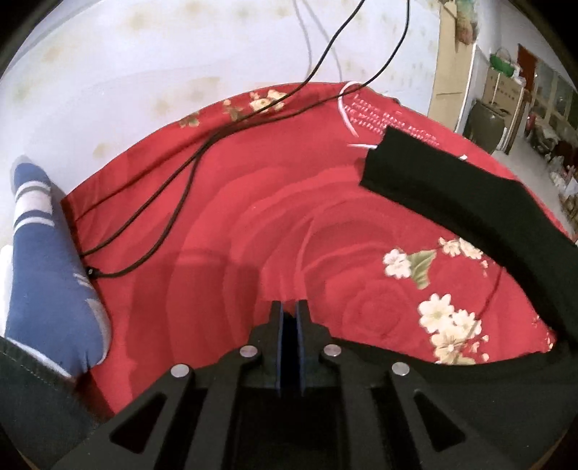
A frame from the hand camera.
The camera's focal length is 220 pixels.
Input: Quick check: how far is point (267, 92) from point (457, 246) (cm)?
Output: I'd say 26.9cm.
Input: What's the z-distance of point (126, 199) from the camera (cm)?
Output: About 17.4cm from the camera.
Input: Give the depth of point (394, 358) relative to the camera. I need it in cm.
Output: Point (394, 358) sits about 9.5cm away.
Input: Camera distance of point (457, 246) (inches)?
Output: Depth: 5.5in.
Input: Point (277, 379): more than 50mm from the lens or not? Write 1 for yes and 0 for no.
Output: 1
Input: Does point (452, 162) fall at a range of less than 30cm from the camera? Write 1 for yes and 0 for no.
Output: 1
